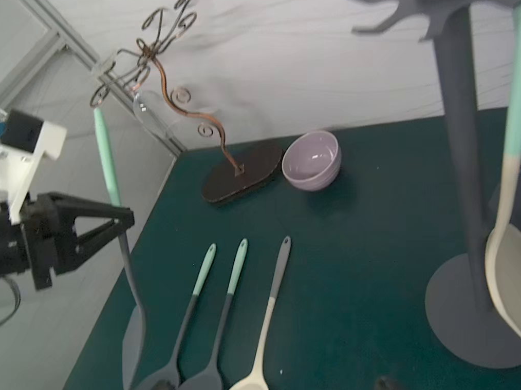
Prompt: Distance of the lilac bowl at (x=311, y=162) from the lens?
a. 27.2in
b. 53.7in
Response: a

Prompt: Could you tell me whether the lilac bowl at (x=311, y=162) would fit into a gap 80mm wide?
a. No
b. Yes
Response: a

